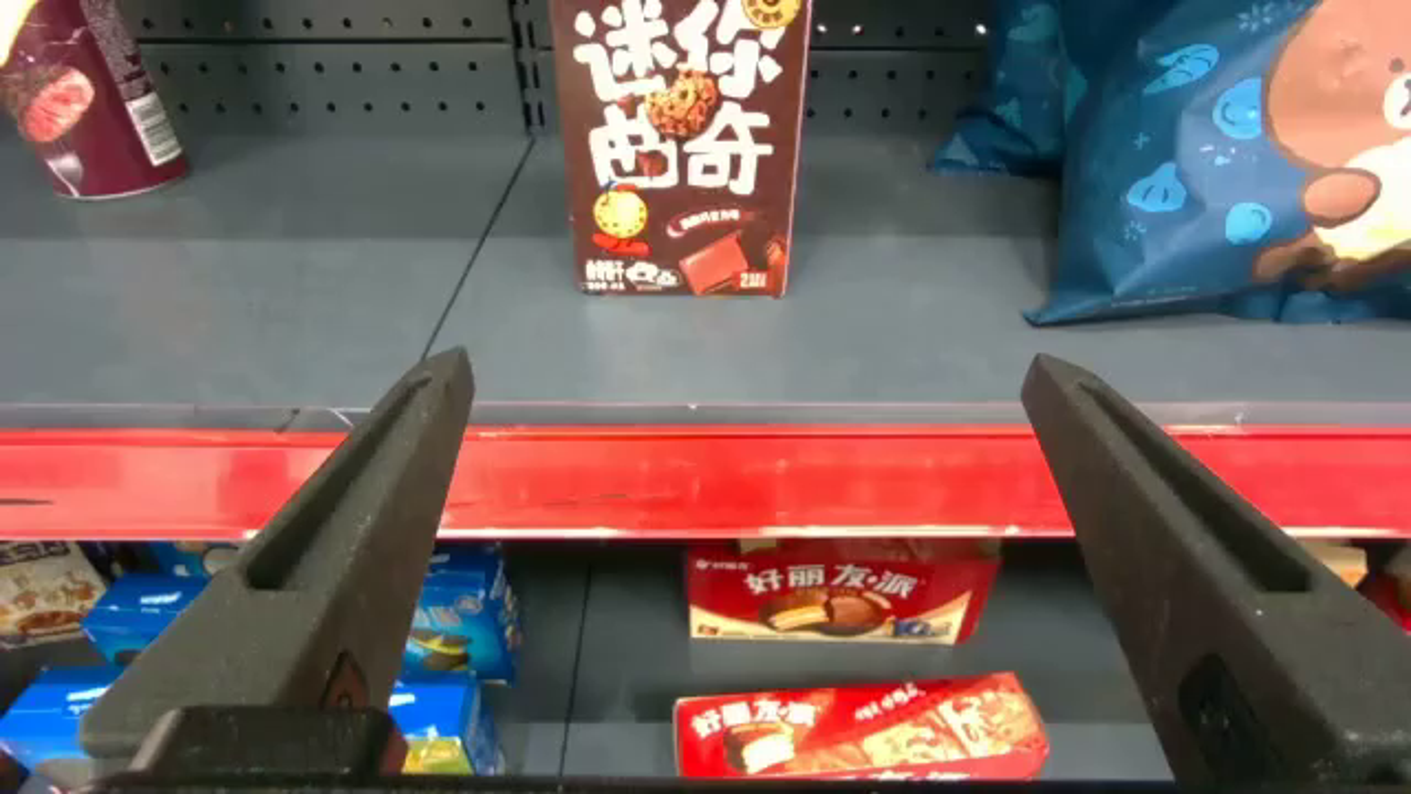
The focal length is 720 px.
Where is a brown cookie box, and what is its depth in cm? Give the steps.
Position in the image: (677, 144)
Endpoints: (565, 148), (799, 148)
Apparent size = 799 - 565 = 234 px
Real size ~ 9.2 cm
Depth = focal length * real size / apparent size = 720 * 9.2 / 234 = 28.3 cm
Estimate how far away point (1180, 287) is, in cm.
28.2
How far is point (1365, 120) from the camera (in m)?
0.25
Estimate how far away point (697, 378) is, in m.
0.27
